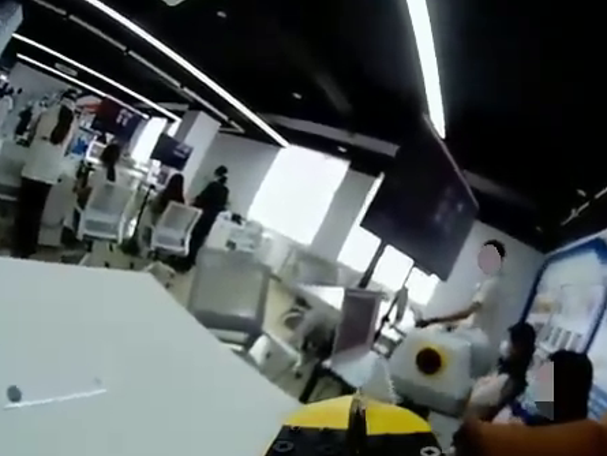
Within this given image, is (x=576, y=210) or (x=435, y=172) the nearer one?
(x=435, y=172)

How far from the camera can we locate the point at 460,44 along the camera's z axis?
159.2cm

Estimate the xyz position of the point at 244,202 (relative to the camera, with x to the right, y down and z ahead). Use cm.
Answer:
(-122.3, -53.2, 591.1)

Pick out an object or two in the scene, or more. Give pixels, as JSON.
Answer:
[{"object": "white counter", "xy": [85, 372]}]

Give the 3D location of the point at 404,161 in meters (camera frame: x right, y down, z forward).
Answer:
(0.250, -0.173, 0.691)

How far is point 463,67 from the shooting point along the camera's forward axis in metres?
1.83

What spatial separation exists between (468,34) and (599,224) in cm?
233.4

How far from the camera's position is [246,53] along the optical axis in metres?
3.17

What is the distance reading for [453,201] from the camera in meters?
0.89

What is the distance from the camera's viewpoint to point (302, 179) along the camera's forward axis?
560.0 cm

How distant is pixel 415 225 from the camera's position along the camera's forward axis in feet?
2.61

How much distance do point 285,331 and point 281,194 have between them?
370.8 centimetres

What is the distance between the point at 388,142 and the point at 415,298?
2390 mm

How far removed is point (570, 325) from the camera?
1.67m

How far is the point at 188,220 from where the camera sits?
2886 mm

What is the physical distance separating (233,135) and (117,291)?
6278 millimetres
